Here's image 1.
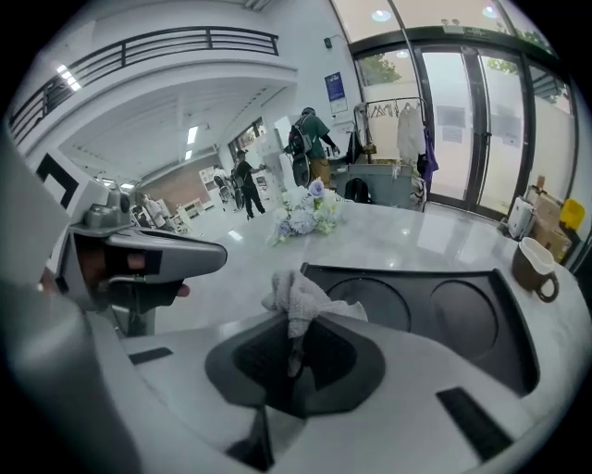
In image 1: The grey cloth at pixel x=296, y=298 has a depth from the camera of 3.7 inches.
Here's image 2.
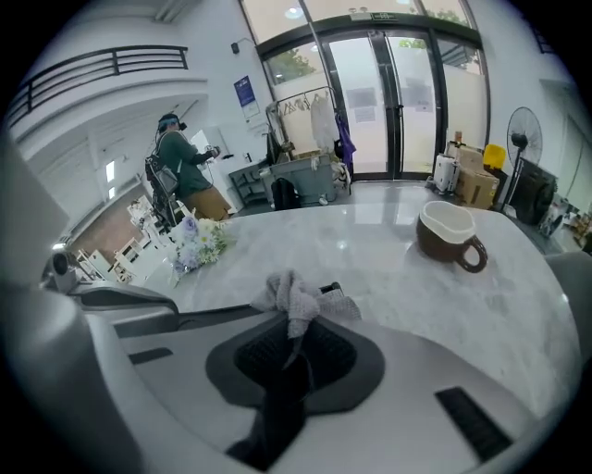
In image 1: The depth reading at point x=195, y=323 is 8.1 inches.
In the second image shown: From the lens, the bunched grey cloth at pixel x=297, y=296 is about 3.8 inches away.
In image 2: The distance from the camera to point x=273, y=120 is 67.2 inches.
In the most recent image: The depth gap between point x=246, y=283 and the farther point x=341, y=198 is 66.3 inches.
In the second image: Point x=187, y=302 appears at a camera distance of 9.6 inches.
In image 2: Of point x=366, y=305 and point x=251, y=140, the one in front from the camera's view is point x=366, y=305.
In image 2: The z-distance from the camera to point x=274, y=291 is 4.3 inches.
